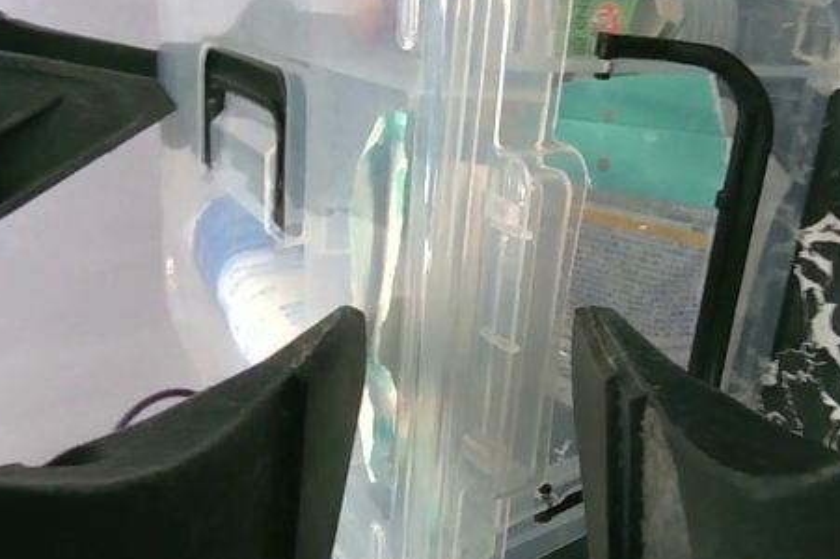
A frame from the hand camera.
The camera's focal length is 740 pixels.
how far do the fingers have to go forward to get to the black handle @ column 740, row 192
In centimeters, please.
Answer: 2.4 centimeters more.
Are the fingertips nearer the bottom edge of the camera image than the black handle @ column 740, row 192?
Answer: Yes.
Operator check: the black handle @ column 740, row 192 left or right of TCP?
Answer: Going by the photo, right.
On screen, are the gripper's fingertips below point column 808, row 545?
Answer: No.
